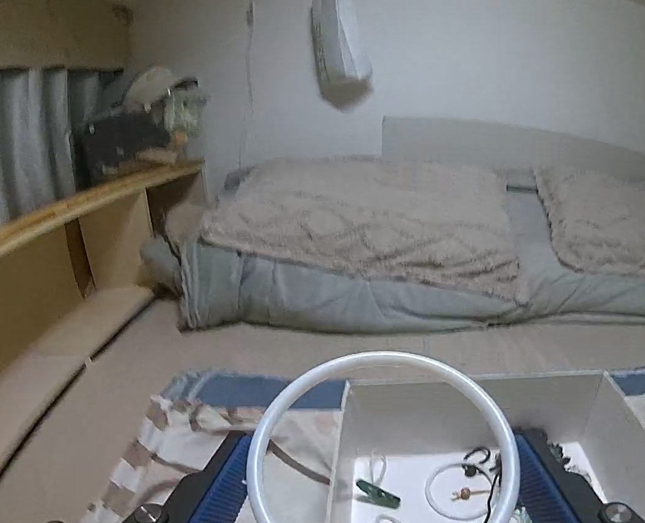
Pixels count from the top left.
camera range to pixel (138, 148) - 95.2 centimetres
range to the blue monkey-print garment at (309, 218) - blue monkey-print garment not visible
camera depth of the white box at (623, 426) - 27.7 centimetres
